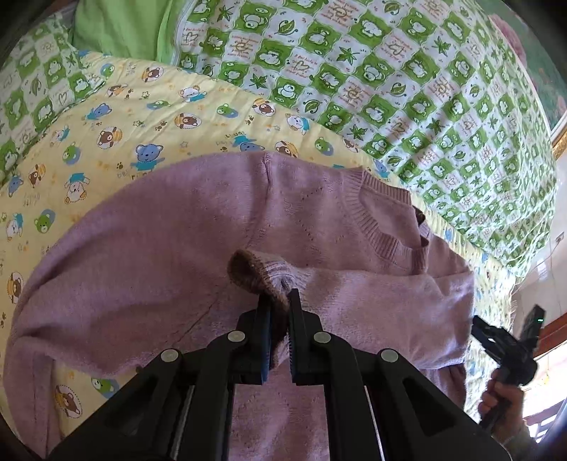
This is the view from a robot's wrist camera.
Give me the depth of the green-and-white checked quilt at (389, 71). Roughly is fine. Around 191 millimetres.
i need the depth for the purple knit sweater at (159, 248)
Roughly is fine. The purple knit sweater at (159, 248) sits about 151 millimetres away.
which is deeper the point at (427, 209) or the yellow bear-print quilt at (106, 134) The point at (427, 209) is deeper.
